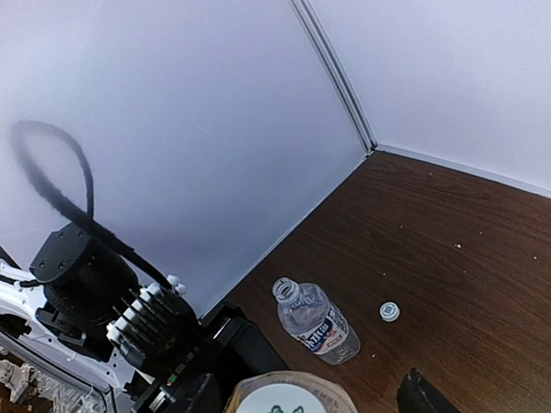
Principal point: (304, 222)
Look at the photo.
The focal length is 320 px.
How would the fingertips need to move, in cm along the camera axes x right, y down, z forward, to reach the bottle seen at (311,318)? Give x, y, z.
(0.7, 6.4, 28.9)
